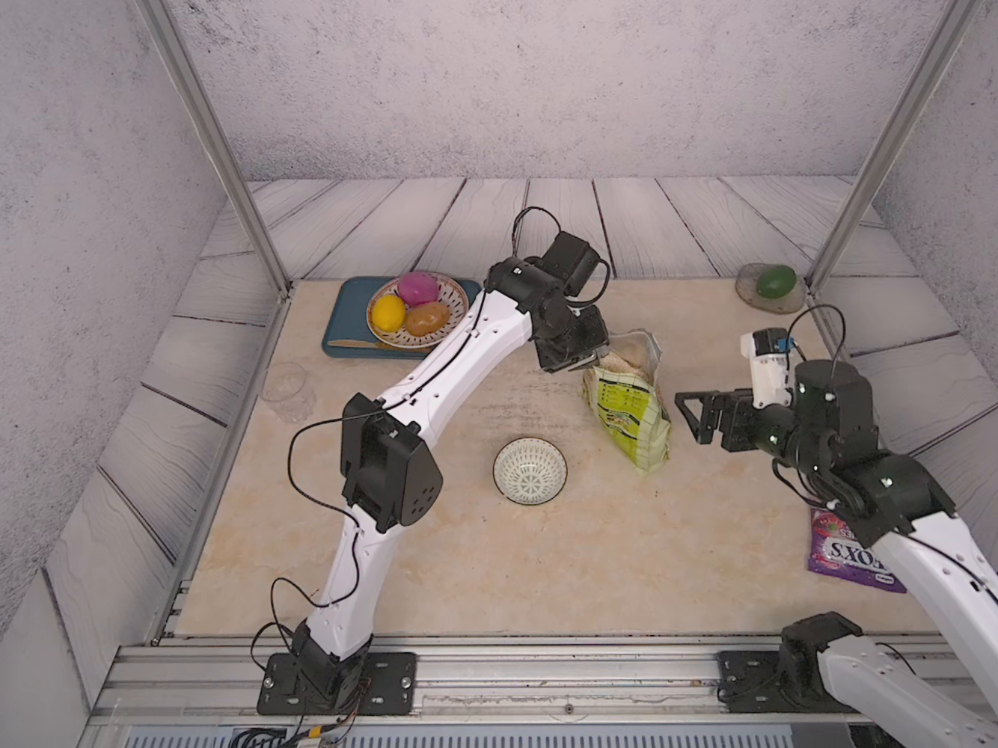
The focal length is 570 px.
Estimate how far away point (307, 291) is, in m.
1.247
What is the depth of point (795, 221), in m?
1.161
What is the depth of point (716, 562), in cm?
85.5
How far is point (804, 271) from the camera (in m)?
1.248
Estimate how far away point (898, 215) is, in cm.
101.1
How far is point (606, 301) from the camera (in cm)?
121.6
